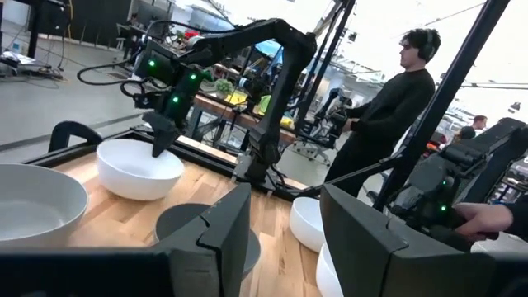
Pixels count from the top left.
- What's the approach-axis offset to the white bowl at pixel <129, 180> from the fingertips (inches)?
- That'd be 12.5 inches.
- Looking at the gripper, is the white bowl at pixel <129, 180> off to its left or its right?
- The white bowl at pixel <129, 180>? left.
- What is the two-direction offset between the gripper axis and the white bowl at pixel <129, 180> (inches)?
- Go 9.7 inches to the left and 5.9 inches down.
